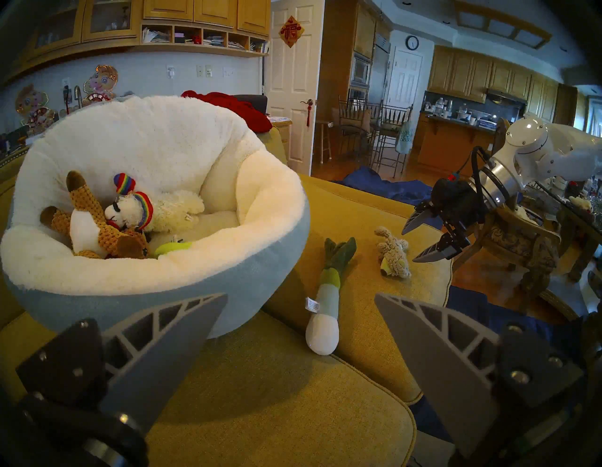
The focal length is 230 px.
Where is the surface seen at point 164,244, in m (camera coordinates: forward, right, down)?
(0.339, -0.211, 0.016)

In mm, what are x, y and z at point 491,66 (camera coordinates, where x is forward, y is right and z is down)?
(3582, 3919, -3458)

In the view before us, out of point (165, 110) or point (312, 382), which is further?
point (165, 110)

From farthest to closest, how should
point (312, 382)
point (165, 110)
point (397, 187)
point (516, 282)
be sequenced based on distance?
point (397, 187) > point (516, 282) > point (165, 110) > point (312, 382)

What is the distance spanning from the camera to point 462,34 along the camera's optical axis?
139.40 inches

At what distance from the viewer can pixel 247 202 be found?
1.442 feet

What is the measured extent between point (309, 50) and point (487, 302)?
2748mm

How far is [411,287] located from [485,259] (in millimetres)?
1814

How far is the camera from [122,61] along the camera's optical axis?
1.361 metres

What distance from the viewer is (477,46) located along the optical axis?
3.530 meters

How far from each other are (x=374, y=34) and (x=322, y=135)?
2.062m

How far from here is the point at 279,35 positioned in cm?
222.6

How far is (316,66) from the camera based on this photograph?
7.268 ft

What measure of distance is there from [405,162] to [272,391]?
416.6cm

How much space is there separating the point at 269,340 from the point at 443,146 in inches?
162.42

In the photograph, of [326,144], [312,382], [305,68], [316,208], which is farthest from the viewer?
[326,144]

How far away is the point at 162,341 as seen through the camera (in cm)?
6.6

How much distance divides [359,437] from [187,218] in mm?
421

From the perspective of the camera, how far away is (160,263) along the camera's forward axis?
0.201 m

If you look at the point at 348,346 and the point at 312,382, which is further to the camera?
the point at 348,346

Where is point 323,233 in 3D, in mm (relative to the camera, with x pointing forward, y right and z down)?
(600, 62, -2)

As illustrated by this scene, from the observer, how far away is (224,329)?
26.1 cm

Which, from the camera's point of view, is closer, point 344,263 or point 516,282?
point 344,263
